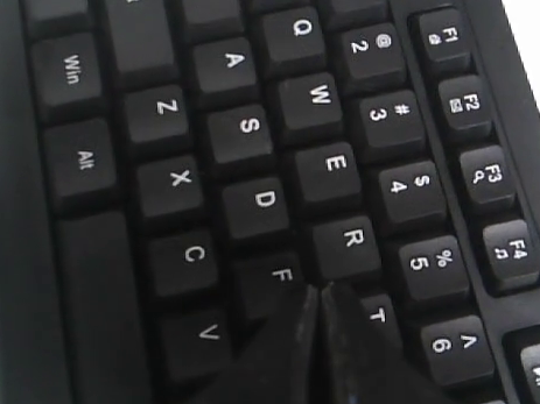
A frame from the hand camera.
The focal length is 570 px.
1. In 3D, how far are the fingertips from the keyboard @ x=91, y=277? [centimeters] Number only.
5.6
